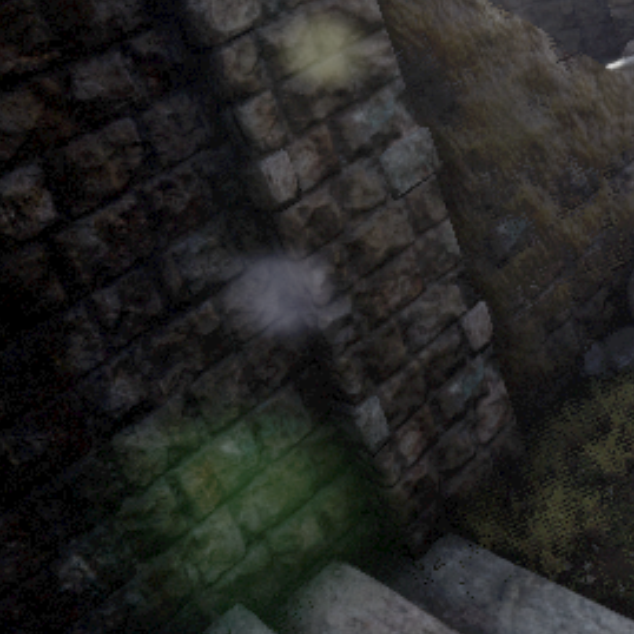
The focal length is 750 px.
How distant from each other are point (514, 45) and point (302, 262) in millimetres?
2782

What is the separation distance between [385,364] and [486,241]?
1.49m

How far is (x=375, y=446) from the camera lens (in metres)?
5.35

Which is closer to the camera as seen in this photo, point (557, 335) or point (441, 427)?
point (441, 427)

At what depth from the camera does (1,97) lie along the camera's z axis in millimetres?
3854

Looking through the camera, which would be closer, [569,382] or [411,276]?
[411,276]

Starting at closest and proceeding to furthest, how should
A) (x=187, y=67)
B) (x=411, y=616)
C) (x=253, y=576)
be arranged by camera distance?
(x=187, y=67)
(x=411, y=616)
(x=253, y=576)

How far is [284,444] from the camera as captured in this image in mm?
5338

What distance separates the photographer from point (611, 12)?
8.07 metres

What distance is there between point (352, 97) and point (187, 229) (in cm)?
137

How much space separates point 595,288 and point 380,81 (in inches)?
126

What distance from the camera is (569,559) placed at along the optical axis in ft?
18.1

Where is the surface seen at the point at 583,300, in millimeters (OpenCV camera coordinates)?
(2376, -194, 6889)

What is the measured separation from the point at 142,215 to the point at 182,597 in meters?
2.40

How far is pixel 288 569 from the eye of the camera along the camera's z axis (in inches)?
219

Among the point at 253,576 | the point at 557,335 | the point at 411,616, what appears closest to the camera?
the point at 411,616

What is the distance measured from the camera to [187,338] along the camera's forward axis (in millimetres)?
4779

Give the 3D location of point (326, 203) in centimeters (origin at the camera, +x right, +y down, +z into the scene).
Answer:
(6, -74, 480)

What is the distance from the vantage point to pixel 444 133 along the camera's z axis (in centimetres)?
563

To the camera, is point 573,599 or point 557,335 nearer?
point 573,599

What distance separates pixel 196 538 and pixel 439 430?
1.83 meters

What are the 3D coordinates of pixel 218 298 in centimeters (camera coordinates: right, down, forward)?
(-63, -15, 484)

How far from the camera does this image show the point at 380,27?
4.81 meters
